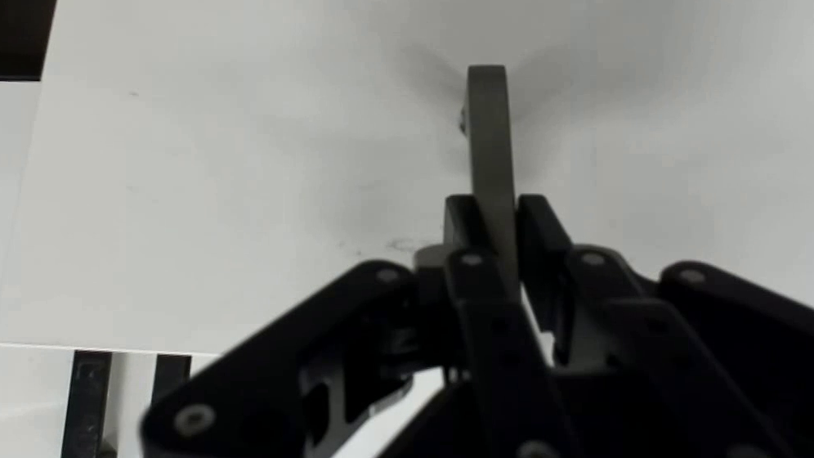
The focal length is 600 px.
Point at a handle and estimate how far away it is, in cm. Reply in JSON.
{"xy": [489, 132], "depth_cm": 17.1}
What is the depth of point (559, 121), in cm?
20.9
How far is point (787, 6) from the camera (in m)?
0.21
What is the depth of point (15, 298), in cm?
20.2
